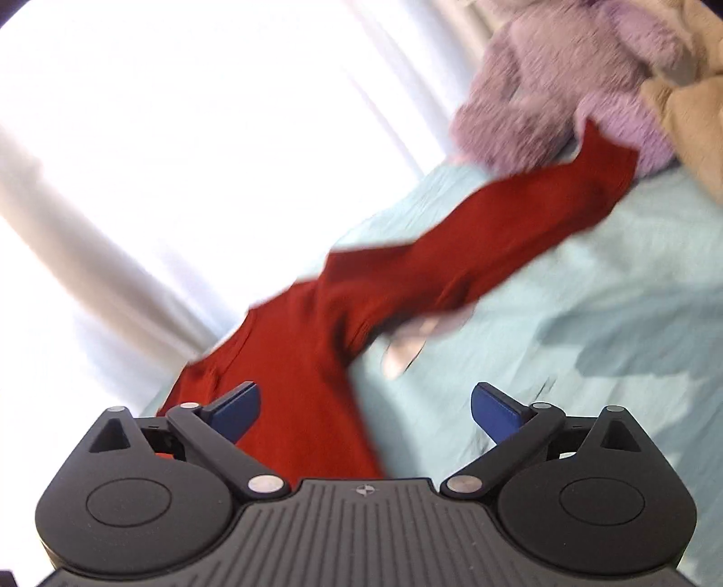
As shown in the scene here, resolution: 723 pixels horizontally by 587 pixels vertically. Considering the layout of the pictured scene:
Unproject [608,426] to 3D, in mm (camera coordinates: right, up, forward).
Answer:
(64, -32, 69)

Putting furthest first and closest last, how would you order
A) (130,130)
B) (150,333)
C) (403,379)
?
1. (150,333)
2. (130,130)
3. (403,379)

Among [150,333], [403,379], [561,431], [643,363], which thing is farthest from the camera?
[150,333]

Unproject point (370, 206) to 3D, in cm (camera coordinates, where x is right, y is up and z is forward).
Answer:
(0.3, 17.3, 56.8)

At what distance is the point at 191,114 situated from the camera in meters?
0.403

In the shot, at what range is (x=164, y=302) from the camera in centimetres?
54.0

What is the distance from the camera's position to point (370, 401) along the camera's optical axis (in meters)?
0.238

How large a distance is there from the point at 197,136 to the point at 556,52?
502mm

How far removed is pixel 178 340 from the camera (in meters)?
0.579

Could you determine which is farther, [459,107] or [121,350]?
[121,350]

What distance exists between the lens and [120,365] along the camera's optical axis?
1.872 feet

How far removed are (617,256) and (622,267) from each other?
0.011 meters

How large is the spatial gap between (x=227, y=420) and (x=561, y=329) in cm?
17.8

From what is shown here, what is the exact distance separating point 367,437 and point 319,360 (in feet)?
0.311

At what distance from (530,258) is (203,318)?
22.24 inches

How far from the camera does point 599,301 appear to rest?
16.7 centimetres

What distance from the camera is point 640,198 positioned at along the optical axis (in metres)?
0.189

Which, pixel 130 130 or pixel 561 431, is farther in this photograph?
pixel 130 130

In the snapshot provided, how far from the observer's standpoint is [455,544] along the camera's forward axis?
0.041 metres

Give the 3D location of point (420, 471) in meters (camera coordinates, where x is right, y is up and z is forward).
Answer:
(0.029, -0.094, 0.175)

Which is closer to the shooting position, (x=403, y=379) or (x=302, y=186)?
(x=403, y=379)

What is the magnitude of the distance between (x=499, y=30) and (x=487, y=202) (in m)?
0.253

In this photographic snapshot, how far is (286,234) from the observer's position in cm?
56.1
